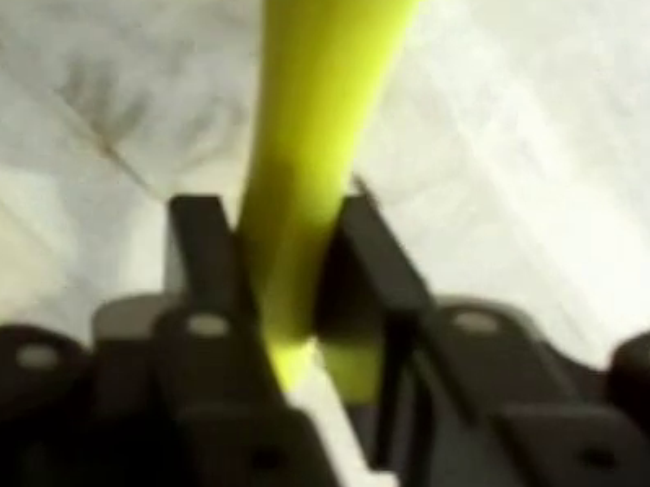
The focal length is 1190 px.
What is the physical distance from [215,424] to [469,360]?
34 millimetres

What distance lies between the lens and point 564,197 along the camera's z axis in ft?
0.778

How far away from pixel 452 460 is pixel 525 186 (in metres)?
0.119

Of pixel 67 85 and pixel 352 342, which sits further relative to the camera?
pixel 67 85

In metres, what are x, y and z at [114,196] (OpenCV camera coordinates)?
(-0.038, -0.009, 0.219)

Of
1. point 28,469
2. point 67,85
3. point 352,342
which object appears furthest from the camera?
point 67,85

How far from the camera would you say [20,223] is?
0.722 ft

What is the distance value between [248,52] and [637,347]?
0.092 m

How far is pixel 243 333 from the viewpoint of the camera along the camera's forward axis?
0.129 metres

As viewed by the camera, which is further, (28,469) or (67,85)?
(67,85)

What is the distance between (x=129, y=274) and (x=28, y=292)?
2.1 centimetres

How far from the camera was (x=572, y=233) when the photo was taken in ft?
0.803

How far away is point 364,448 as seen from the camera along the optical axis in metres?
0.151

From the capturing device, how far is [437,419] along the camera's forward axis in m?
0.124

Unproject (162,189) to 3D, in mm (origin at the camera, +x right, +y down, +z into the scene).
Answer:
(-30, -10, 220)

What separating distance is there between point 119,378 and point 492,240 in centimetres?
12.9

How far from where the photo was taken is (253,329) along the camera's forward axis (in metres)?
0.130

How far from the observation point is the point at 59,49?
19.4cm

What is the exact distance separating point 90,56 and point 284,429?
0.108 meters

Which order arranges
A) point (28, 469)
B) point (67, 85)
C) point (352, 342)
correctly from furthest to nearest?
point (67, 85) → point (352, 342) → point (28, 469)

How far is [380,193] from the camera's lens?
22.9cm

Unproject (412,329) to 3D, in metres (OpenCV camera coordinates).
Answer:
(0.009, 0.009, 0.135)
